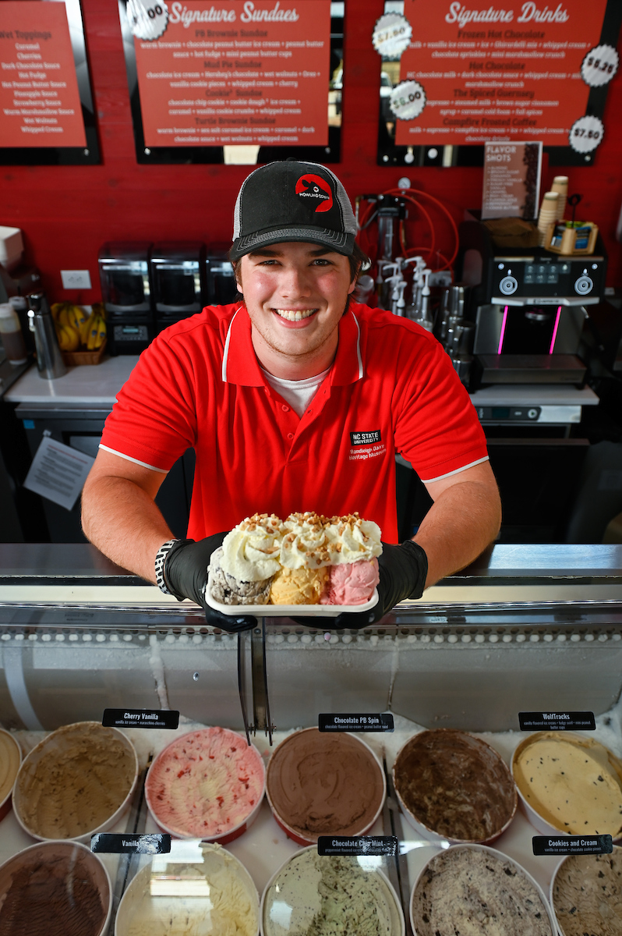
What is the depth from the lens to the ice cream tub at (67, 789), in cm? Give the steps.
Opposite edges: (14, 784), (135, 784)
True size across the line of sight ≈ 27.5 cm
Size in pixels = 135 − 14 = 121 px
Focal length ≈ 610 px
Distance = focal length × true size ÷ size in pixels = 610 × 27.5 ÷ 121 = 138.6 cm
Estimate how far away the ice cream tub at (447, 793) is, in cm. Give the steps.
Opposite edges: (394, 786), (514, 786)
True size across the line of sight ≈ 27.4 cm
Size in pixels = 514 − 394 = 120 px
Distance = focal length × true size ÷ size in pixels = 610 × 27.4 ÷ 120 = 139.3 cm
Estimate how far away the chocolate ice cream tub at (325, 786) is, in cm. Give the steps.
Opposite edges: (266, 786), (385, 786)
True size across the line of sight ≈ 27.2 cm
Size in pixels = 385 − 266 = 119 px
Distance = focal length × true size ÷ size in pixels = 610 × 27.2 ÷ 119 = 139.4 cm
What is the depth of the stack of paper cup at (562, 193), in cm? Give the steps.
Opposite edges: (560, 175), (558, 220)
True size across the line of sight ≈ 25.0 cm
Size in pixels = √((560 − 558)² + (220 − 175)²) = 45 px
Distance = focal length × true size ÷ size in pixels = 610 × 25.0 ÷ 45 = 338.9 cm
